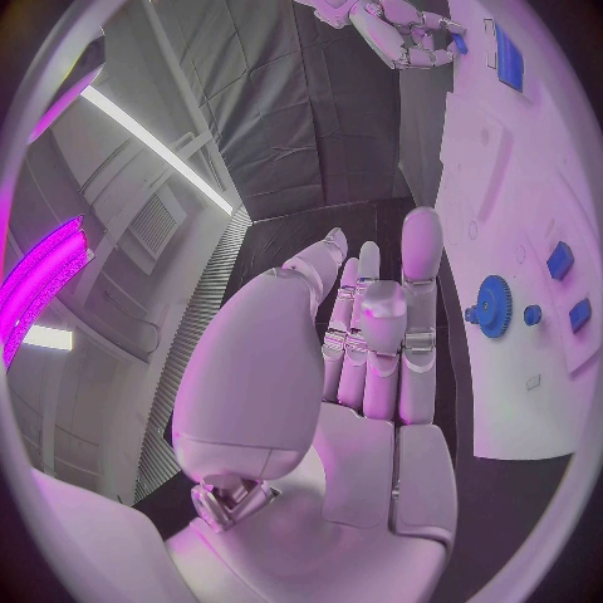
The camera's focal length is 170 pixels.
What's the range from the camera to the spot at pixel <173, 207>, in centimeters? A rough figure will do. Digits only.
157
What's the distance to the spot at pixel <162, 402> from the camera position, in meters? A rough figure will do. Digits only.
0.97
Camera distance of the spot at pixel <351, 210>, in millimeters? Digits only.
1220
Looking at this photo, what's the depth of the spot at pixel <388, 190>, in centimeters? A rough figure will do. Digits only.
112
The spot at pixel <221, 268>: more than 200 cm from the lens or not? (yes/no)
no
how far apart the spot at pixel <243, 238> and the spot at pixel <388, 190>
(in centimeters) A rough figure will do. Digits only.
133
